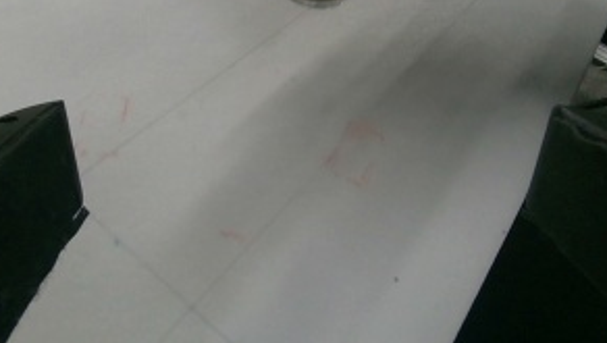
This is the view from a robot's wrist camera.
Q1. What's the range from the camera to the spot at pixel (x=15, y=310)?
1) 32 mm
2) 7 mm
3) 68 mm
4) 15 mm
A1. 3

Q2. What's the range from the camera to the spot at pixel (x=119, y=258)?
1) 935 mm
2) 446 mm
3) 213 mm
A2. 3

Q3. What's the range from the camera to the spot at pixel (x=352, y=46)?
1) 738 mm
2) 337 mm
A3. 2

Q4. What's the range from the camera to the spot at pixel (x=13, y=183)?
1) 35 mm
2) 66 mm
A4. 2

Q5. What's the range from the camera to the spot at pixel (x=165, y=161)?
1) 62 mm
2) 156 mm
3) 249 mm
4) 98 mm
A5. 3

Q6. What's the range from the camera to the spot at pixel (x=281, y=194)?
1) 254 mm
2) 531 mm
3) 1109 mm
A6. 1

